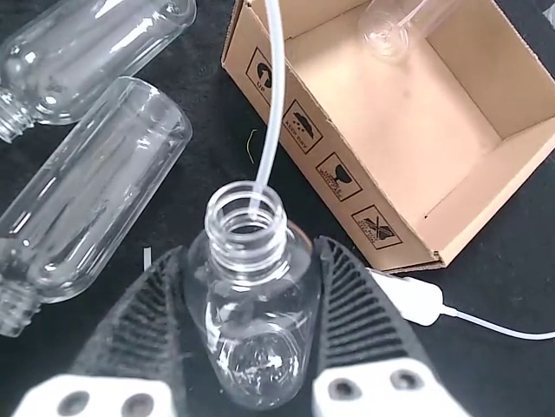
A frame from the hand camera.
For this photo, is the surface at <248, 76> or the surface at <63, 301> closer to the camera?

surface at <63, 301>

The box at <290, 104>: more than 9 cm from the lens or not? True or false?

true

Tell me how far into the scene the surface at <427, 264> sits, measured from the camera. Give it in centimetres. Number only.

18.4

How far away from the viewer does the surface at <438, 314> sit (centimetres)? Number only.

20.9

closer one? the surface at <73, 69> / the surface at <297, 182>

surface at <73, 69>

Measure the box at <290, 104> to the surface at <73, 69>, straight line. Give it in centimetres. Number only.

10.1

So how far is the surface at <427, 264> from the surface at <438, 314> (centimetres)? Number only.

4.2

